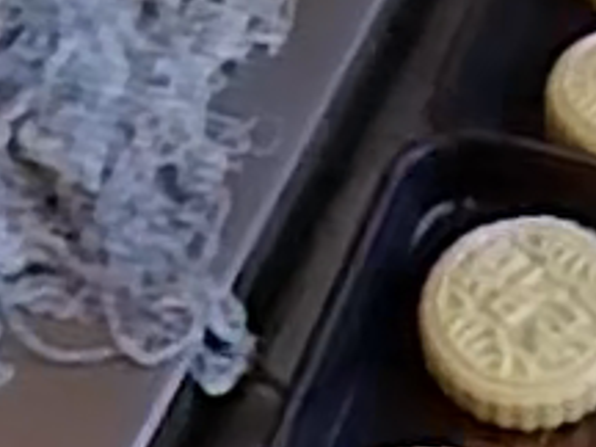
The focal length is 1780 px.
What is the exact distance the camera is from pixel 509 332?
590 millimetres

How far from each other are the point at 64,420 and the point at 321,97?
0.145m

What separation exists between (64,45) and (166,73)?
0.041 m

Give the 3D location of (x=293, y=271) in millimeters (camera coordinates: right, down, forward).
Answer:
(-1, 18, 664)

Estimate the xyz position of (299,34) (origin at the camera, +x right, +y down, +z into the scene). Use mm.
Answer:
(0, -71, 674)

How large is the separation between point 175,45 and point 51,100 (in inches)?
2.38

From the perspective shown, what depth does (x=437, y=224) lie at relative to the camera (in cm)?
63.5

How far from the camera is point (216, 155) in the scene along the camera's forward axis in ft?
1.998

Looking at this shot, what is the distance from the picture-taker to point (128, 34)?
63.3cm

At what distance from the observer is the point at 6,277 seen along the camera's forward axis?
59.9cm

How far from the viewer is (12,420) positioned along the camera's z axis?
63.3 centimetres

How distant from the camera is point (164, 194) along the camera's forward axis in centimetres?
59.8

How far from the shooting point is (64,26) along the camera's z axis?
1.983 ft

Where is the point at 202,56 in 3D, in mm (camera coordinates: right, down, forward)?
(-34, -61, 650)

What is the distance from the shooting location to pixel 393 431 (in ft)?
1.962
